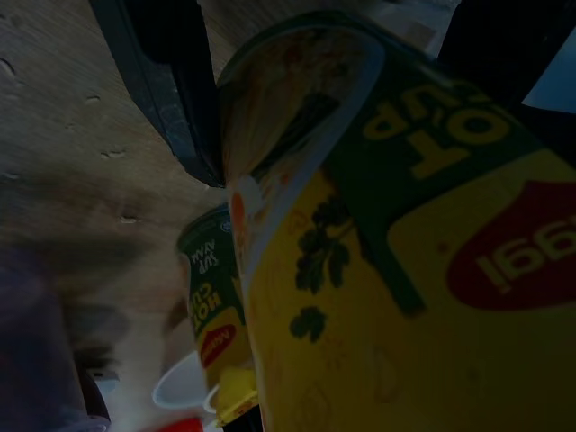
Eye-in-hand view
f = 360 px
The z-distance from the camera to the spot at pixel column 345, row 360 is 5 cm.
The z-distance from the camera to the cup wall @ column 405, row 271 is 5 cm.
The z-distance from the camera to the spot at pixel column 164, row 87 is 6 cm.
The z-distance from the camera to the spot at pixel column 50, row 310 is 19 cm.
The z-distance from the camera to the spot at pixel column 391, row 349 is 5 cm.
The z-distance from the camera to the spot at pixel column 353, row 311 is 5 cm.
